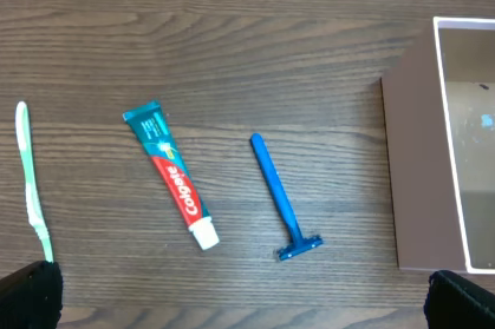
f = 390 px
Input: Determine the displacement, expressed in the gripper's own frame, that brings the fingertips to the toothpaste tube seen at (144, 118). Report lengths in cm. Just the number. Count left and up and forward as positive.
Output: +8.9, -5.8, +25.7
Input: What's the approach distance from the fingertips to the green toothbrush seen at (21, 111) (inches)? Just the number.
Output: 10.2
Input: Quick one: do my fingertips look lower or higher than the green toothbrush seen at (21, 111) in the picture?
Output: Lower.
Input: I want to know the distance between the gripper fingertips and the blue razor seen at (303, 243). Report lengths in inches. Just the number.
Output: 9.6
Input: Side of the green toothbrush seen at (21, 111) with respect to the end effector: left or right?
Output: left
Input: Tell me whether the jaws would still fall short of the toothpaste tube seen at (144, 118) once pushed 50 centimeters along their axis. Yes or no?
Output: No.
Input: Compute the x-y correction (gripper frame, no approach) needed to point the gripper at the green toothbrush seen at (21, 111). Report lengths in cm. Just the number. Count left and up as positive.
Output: +20.3, -5.2
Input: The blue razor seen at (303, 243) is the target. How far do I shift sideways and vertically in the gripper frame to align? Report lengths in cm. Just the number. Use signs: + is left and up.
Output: -5.2, -14.6
